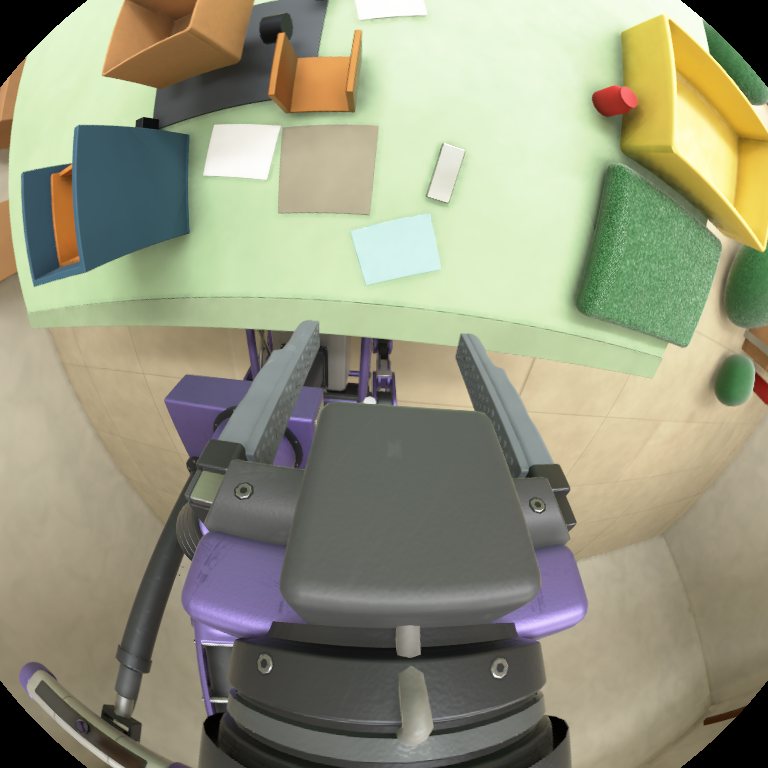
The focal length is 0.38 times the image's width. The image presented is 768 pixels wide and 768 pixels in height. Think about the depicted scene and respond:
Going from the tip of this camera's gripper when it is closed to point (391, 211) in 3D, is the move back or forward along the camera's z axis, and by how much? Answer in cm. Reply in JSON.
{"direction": "forward", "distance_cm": 20.4}

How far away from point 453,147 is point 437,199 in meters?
0.084

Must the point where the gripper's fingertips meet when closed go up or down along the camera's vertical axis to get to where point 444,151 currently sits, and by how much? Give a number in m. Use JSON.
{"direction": "up", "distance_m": 0.295}

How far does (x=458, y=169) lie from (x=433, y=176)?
0.038 metres

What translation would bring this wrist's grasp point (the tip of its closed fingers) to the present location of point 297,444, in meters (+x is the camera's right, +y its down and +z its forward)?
(-0.134, 0.118, 0.257)

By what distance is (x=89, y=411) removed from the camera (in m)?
1.791

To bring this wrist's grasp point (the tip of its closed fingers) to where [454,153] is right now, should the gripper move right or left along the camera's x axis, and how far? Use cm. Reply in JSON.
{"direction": "right", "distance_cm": 9.5}

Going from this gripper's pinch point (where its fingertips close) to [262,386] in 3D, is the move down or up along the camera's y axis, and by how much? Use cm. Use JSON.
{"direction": "down", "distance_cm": 2.7}

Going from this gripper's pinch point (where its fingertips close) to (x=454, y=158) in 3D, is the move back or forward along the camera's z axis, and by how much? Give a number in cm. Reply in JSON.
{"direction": "forward", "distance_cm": 14.7}

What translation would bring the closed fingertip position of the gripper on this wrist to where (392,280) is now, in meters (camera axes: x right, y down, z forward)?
(0.010, -0.134, 0.266)

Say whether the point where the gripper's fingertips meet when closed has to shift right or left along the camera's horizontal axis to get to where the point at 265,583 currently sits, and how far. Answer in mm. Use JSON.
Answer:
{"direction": "left", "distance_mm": 24}

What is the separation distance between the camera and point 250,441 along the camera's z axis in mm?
82

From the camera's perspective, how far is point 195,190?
1.095ft

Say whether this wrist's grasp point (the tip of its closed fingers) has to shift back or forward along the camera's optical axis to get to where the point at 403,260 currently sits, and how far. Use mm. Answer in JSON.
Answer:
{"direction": "forward", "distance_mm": 244}

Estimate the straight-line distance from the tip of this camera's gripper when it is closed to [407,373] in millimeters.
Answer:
1309

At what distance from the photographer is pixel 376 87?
257mm

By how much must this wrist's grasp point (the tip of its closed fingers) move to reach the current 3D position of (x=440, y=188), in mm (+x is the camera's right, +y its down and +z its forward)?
(76, -248, 174)

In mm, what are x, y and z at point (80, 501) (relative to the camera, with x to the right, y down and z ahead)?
(-3060, 1185, 1618)

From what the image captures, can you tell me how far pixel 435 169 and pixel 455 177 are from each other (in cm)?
3.0

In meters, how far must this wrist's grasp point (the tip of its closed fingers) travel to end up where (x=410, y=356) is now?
1.257
